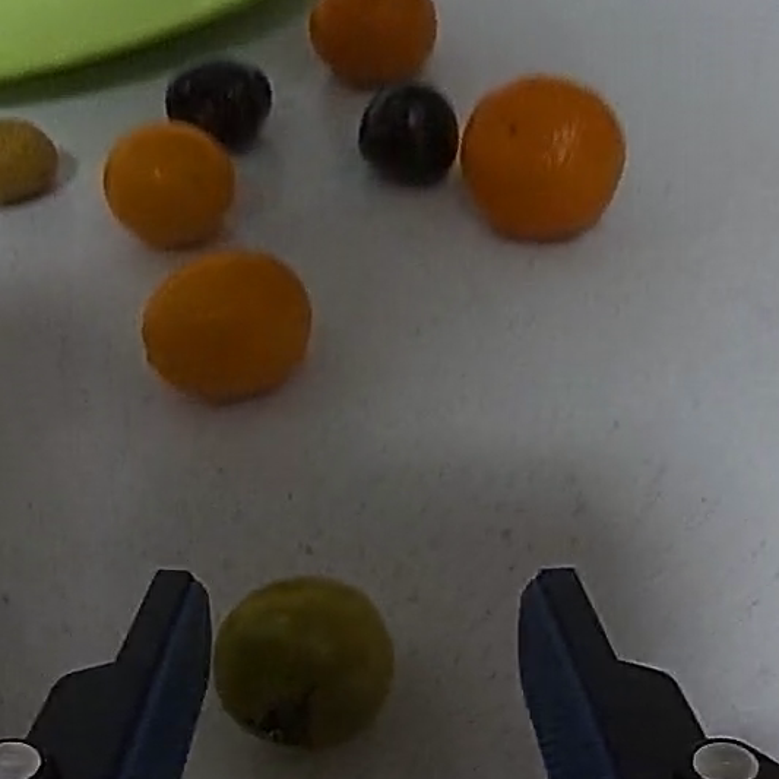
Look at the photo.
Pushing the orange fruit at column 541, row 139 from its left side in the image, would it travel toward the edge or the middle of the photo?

the edge

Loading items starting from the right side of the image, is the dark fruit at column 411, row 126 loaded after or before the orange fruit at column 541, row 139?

after

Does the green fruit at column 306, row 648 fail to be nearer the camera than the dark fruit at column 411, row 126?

no

